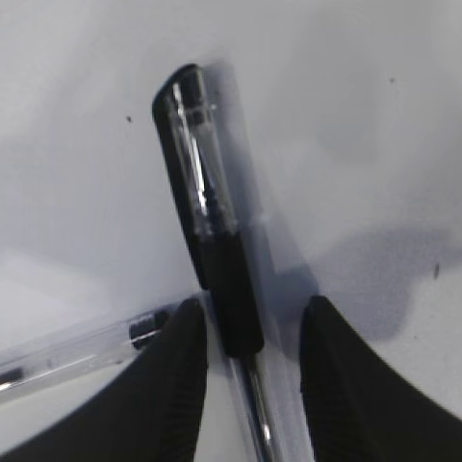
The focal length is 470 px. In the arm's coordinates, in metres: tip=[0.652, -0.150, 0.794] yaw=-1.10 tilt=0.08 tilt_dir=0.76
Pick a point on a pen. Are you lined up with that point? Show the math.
Pen: at (182, 108)
Going straight down, the gripper lands at: (251, 312)
Error right in the picture ~ -0.014 m
Error up in the picture ~ 0.051 m
Picture right, in the arm's axes = (cos(yaw), sin(yaw)) = (cos(-1.10), sin(-1.10)) = (0.454, -0.891)
Picture up, in the arm's axes = (-sin(yaw), cos(yaw)) = (0.891, 0.454)
Move = error right * picture right + error up * picture up = -0.014 * (0.454, -0.891) + 0.051 * (0.891, 0.454) = (0.039, 0.036) m
New position = tip + move = (0.652, -0.150) + (0.039, 0.036) = (0.691, -0.114) m
Distance to move = sqrt(0.039**2 + 0.036**2) = 0.053 m
Lined up (within 0.02 m)? 0.053 >= 0.02, so no
